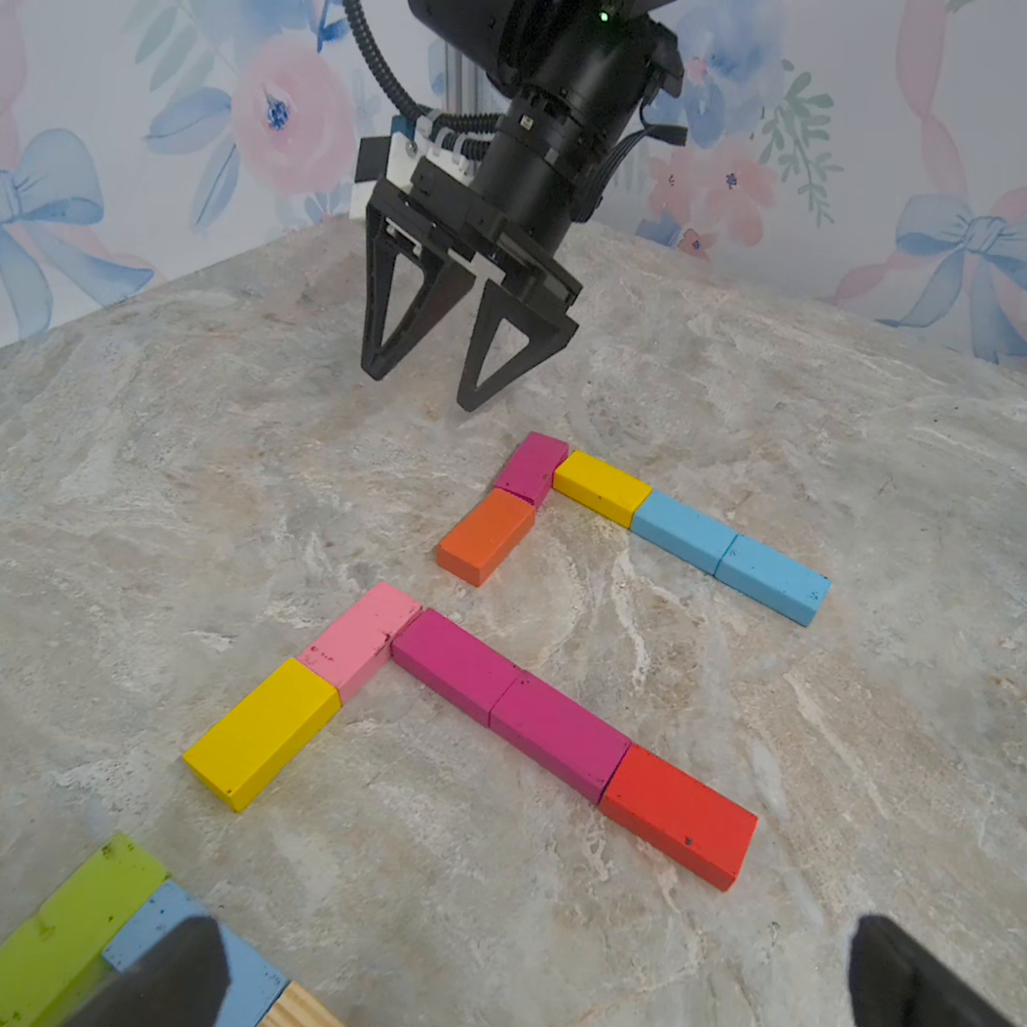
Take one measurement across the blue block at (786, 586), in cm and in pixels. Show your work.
Actual size ≈ 5.7 cm
Edge pixels: (725, 554), (820, 604)
Apparent size = √((820 - 725)² + (604 - 554)²) = 107 px
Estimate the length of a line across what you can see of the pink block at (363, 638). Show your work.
Actual size ≈ 5.6 cm
Edge pixels: (324, 678), (406, 596)
Apparent size = √((406 - 324)² + (678 - 596)²) = 116 px
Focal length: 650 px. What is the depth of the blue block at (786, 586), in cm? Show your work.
Distance = focal length × actual size / apparent size = 650 × 5.7 / 107 = 34.6 cm
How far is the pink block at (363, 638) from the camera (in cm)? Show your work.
Distance = focal length × actual size / apparent size = 650 × 5.6 / 116 = 31.4 cm
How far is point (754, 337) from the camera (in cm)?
57.2
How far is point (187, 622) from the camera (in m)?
0.34
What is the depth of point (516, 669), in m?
0.32
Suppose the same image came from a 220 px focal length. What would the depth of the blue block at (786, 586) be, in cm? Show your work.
Distance = focal length × actual size / apparent size = 220 × 5.7 / 107 = 11.7 cm
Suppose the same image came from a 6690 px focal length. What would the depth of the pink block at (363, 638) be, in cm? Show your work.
Distance = focal length × actual size / apparent size = 6690 × 5.6 / 116 = 323.0 cm
